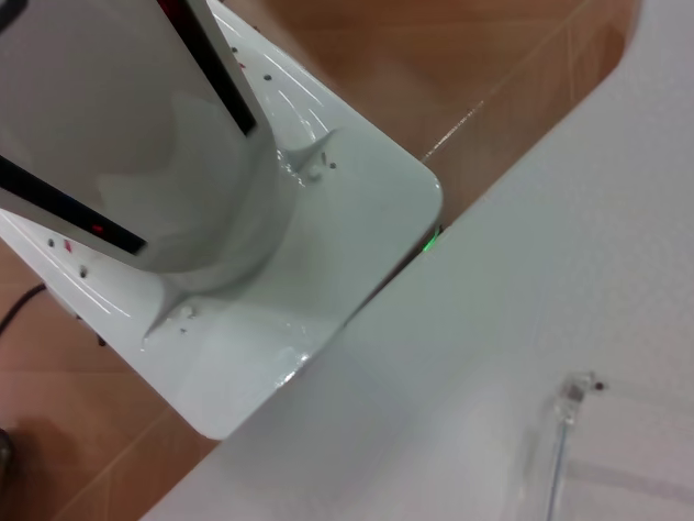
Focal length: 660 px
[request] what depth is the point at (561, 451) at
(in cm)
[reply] 23.5 cm.
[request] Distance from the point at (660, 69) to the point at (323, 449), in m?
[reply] 0.193 m.
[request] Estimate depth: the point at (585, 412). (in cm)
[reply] 23.7 cm.
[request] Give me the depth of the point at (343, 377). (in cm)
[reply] 24.6 cm.
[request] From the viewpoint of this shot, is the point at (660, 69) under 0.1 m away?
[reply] No.
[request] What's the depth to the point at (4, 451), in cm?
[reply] 105.9 cm.
